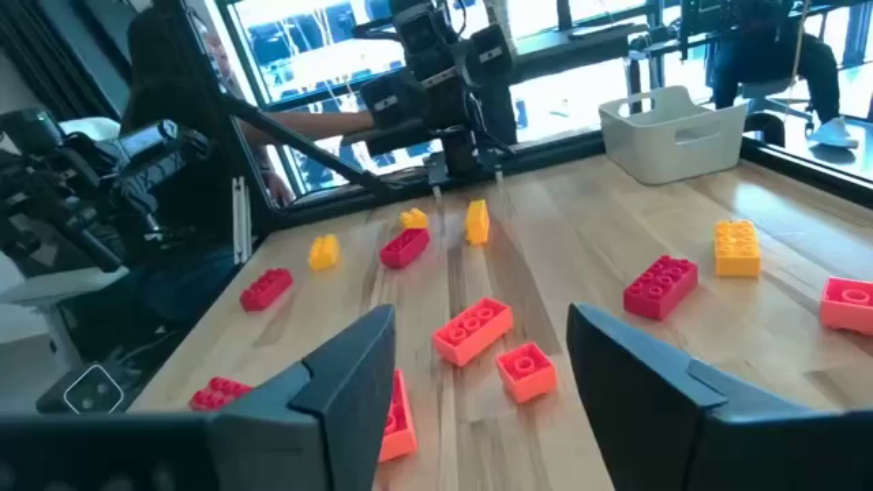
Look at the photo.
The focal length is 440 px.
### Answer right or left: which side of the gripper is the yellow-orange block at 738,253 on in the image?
Right

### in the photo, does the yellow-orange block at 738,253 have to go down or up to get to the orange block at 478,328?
Down

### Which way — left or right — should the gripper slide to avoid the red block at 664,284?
Left

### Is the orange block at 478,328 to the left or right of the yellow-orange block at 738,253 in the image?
Left

